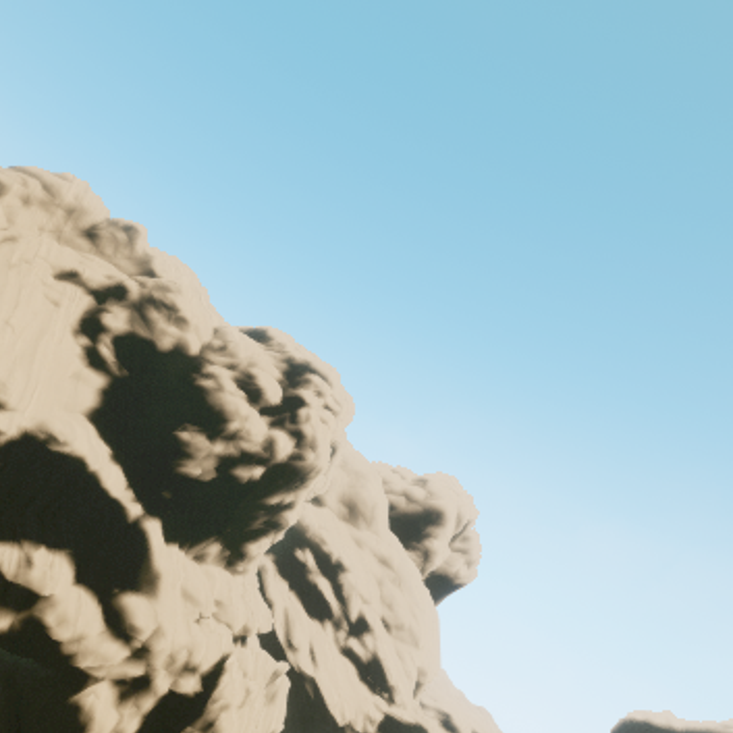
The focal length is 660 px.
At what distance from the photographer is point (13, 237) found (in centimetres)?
4083

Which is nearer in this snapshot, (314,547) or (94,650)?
(94,650)

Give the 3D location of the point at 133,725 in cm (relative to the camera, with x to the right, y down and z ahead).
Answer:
(-1191, 1830, 3218)

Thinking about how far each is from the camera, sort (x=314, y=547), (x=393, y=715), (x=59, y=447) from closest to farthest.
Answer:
1. (x=59, y=447)
2. (x=393, y=715)
3. (x=314, y=547)

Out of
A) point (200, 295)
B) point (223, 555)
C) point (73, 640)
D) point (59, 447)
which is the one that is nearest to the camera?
point (73, 640)

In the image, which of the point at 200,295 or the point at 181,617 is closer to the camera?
the point at 181,617

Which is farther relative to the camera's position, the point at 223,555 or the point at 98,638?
the point at 223,555

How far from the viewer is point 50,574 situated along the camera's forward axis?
3263 centimetres

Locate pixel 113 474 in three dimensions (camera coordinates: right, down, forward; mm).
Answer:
(-14319, 6114, 35819)

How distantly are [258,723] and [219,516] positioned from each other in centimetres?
1559

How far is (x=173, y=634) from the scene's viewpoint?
114ft

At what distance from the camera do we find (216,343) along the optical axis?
47.4 metres

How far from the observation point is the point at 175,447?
3949cm

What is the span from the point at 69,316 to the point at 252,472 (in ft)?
50.4

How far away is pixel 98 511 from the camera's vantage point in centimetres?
3582

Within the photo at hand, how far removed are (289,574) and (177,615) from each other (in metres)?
27.8

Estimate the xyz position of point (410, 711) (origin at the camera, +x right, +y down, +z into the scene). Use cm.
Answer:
(352, 3028, 5780)

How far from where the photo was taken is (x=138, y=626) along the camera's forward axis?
33916 mm

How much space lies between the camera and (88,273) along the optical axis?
43429 millimetres

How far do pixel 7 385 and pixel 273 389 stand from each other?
1723 centimetres

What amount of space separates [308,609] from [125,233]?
120ft

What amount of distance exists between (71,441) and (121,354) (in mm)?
9319

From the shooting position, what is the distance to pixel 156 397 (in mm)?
43305
